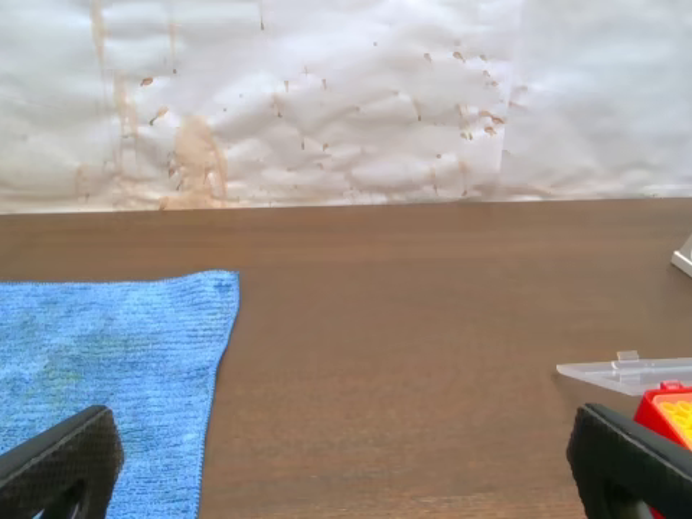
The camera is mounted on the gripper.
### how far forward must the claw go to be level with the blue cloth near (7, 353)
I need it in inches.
8.0 inches

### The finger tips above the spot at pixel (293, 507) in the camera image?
yes

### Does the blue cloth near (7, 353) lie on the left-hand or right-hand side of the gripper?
left

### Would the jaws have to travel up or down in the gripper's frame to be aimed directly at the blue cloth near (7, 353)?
down

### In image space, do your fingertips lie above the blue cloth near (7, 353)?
no

